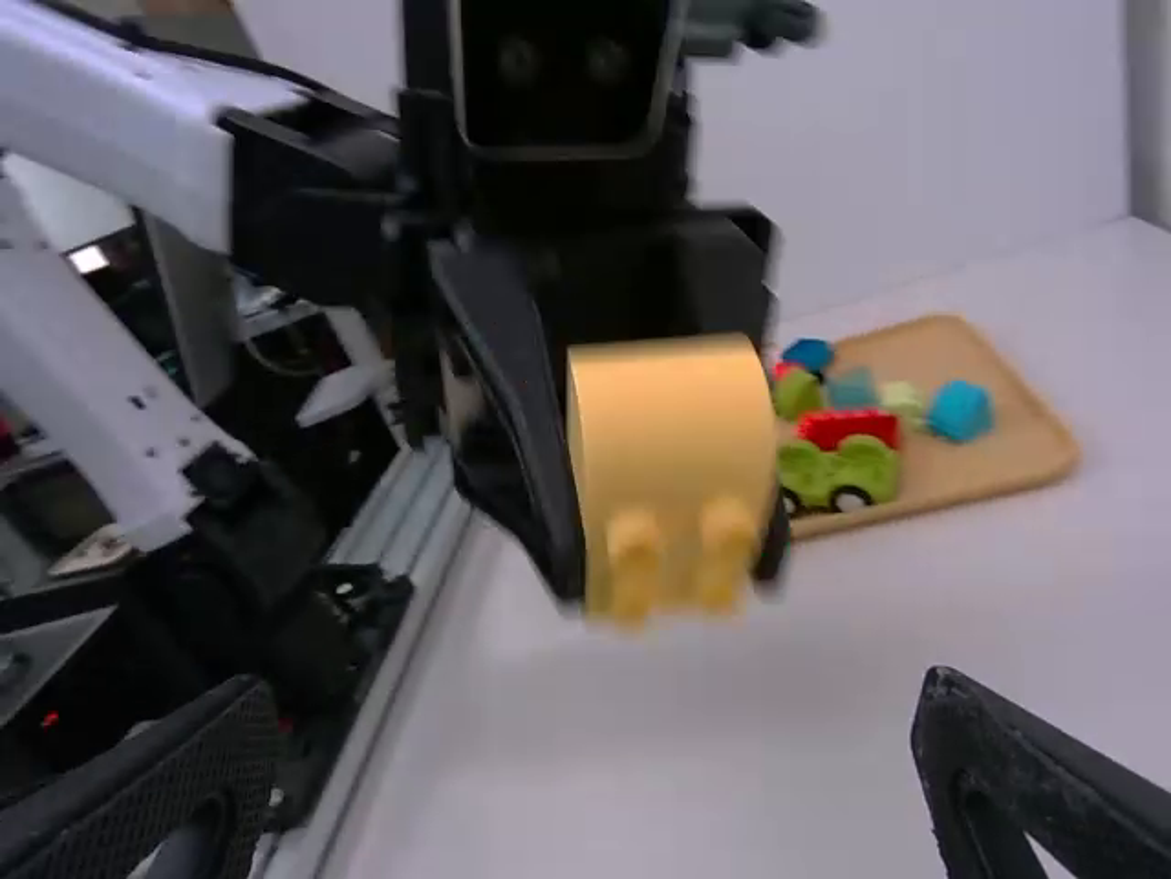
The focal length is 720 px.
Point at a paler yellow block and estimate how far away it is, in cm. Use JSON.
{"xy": [672, 422], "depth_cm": 11.5}
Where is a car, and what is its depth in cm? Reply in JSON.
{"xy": [851, 477], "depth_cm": 48.5}
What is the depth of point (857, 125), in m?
0.693
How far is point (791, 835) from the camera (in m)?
0.328
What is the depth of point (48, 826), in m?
0.059
